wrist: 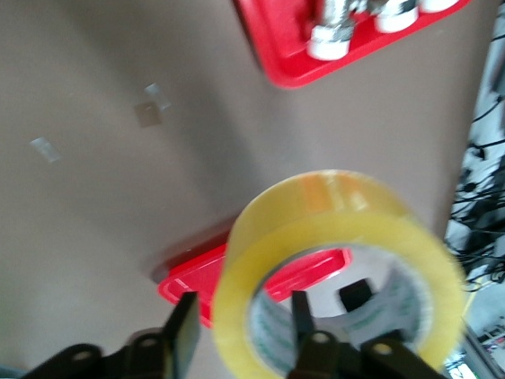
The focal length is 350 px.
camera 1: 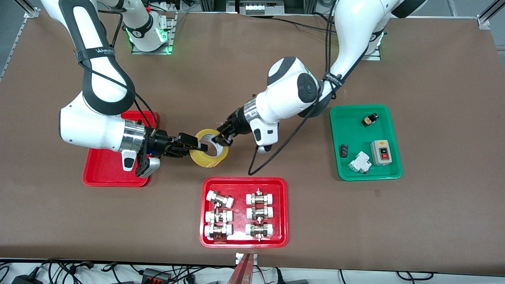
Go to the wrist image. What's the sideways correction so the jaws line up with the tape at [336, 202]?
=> Right 41 mm.
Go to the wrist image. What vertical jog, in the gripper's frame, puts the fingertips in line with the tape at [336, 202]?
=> Up 52 mm.
